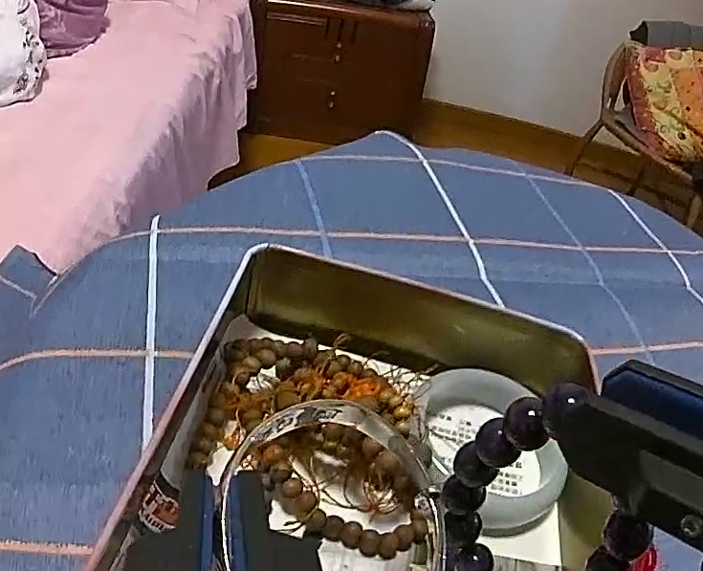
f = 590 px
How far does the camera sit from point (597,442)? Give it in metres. 0.115
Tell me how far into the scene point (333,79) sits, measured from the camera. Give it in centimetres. 169.9
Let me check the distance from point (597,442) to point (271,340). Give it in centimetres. 14.8
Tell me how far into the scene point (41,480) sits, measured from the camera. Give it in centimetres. 17.3
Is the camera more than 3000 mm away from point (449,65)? Nope
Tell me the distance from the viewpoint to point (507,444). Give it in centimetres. 14.7
